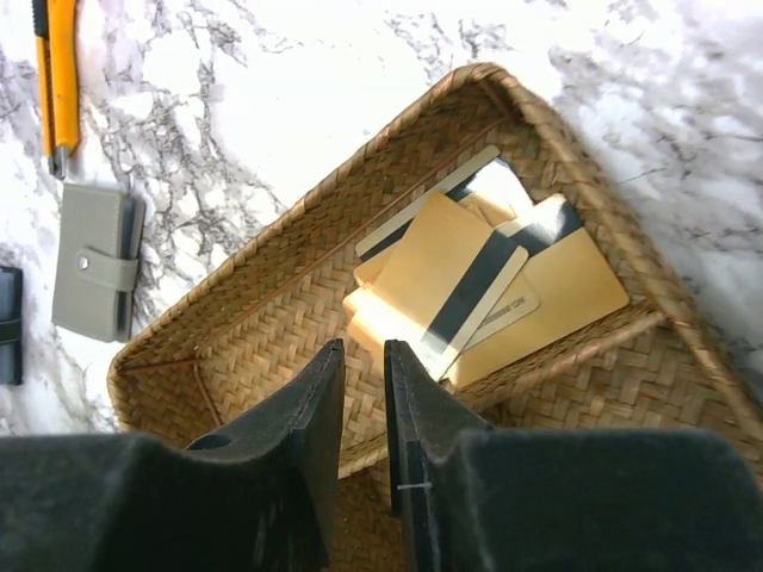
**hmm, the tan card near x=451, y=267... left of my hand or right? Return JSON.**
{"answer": "right"}

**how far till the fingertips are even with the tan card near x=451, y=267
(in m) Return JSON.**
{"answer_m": 0.066}

